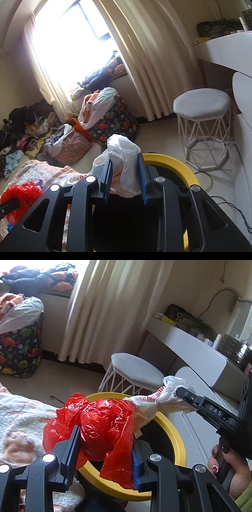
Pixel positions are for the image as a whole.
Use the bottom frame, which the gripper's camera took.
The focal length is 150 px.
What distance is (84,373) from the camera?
141.3cm

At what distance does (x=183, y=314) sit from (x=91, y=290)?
747 mm

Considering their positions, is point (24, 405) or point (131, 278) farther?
point (131, 278)

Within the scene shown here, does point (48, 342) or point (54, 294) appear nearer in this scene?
point (54, 294)

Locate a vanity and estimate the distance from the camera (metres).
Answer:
[186, 343], 0.781 metres

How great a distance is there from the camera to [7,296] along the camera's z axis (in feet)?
2.21

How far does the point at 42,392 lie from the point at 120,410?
3.499 ft

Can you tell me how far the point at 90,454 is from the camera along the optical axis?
10.1 centimetres

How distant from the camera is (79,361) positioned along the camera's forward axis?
1.30 metres

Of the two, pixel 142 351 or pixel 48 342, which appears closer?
pixel 48 342

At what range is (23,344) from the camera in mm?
840

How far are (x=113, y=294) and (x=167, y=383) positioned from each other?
43.04 inches

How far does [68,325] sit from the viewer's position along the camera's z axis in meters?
1.06

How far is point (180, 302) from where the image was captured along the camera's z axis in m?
1.26

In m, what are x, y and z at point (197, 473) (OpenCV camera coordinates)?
(0.041, 0.045, 0.064)

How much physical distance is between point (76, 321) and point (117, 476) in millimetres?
1209

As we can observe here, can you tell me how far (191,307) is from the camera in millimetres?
1305

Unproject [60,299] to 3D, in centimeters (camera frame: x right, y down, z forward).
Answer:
(-52.2, -75.4, 105.1)
